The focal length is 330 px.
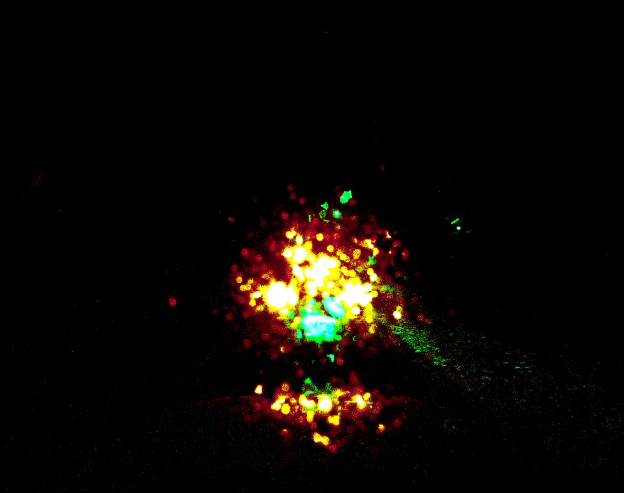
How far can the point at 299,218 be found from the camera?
51.7 metres

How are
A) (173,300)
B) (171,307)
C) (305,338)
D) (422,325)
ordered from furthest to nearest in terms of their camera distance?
(173,300)
(171,307)
(422,325)
(305,338)

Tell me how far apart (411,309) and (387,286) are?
658cm

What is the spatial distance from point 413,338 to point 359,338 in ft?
3.98

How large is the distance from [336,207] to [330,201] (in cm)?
244

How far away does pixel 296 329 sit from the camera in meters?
5.71

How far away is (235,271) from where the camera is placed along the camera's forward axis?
51.6m

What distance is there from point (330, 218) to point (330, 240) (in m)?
3.31

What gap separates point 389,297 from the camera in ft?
44.7

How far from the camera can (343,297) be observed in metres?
5.85

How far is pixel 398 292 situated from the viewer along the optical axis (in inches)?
553

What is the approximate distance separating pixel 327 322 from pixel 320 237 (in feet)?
149

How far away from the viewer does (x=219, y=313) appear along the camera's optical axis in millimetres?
11166

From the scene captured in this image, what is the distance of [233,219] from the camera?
71187 mm

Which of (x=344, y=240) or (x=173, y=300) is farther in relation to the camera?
(x=344, y=240)

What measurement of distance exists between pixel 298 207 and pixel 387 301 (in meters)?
40.9

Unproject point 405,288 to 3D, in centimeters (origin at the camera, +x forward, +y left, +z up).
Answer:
(1288, -361, -161)

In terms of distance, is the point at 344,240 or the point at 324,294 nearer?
the point at 324,294

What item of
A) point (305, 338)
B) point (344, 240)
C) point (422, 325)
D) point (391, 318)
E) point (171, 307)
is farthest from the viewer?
point (344, 240)

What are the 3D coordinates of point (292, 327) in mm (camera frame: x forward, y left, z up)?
(5706, 346, -1382)

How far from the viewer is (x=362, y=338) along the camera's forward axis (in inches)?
225

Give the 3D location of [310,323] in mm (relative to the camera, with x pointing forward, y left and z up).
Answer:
(5699, 22, -1317)

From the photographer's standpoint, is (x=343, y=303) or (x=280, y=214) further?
(x=280, y=214)
